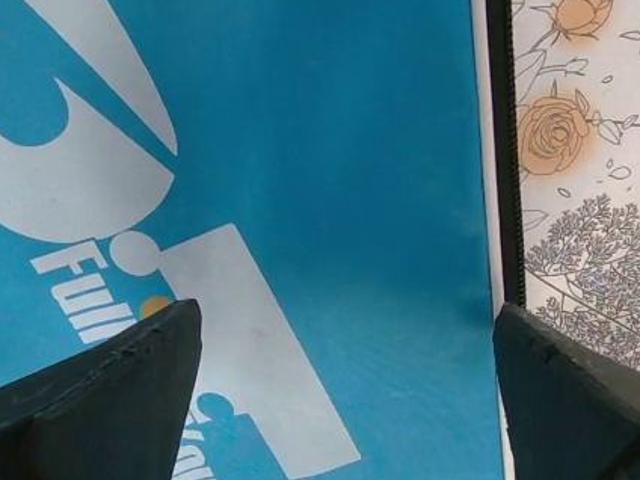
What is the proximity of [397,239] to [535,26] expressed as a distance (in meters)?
0.080

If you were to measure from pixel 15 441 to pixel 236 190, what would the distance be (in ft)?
0.291

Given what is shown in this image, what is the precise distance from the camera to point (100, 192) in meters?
0.150

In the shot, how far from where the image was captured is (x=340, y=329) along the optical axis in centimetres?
16.4

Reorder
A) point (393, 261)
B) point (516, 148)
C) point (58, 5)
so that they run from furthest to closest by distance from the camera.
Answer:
point (516, 148) → point (393, 261) → point (58, 5)

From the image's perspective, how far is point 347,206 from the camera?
0.149 m

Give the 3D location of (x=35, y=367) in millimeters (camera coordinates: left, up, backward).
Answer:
(82, -37, -173)

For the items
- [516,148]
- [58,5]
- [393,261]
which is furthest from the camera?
[516,148]

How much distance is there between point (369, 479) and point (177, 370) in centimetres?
9.1

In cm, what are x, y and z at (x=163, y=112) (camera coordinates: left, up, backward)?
(3.7, 3.0, -14.1)

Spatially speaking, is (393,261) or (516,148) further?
(516,148)

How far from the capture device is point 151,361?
4.44 inches

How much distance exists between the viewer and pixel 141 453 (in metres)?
0.108

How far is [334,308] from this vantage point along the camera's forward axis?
0.530 ft

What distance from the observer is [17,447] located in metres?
0.069

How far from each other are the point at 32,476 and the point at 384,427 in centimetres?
12.3

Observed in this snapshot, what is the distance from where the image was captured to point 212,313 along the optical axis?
165 mm

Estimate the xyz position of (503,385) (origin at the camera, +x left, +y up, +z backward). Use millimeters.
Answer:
(-43, -34, -134)

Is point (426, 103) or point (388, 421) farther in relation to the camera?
point (388, 421)

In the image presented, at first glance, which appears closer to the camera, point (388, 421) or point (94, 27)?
point (94, 27)

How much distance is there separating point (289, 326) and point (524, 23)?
0.112m

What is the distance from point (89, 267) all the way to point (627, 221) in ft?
0.595

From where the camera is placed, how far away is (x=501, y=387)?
0.136 m
